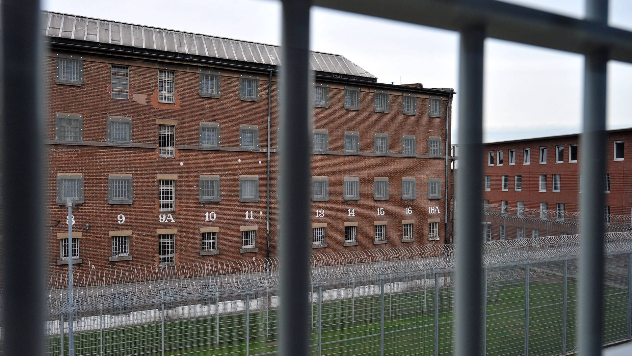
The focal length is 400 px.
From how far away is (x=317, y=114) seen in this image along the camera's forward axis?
19328 millimetres

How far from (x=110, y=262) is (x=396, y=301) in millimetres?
10665

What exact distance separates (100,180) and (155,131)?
2.78 m

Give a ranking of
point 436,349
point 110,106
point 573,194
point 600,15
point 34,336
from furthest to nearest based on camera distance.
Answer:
point 573,194, point 110,106, point 436,349, point 600,15, point 34,336

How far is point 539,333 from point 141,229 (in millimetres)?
13850

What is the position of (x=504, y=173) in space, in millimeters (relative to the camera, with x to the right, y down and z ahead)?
(10459, -229, 22484)

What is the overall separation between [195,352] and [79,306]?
211 centimetres

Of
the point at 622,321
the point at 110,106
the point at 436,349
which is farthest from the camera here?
the point at 110,106

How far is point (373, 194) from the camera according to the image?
2022cm

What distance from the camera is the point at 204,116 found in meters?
17.2

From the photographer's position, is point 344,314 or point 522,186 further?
point 522,186

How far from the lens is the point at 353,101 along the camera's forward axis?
20109 millimetres

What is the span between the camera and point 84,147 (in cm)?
1521

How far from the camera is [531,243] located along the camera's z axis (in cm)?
1281

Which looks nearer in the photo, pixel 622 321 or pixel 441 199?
pixel 622 321

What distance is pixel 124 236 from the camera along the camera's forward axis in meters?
15.6

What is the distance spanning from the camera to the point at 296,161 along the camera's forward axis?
20.5 inches

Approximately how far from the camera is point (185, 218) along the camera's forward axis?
16.6m

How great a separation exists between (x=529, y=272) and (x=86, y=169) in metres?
14.9

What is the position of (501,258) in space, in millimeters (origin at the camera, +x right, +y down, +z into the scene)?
(5528, 2404, 12031)

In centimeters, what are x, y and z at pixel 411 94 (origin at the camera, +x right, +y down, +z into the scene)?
(506, -439, 2134)

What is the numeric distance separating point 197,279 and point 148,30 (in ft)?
39.6

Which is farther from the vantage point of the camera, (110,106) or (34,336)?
(110,106)
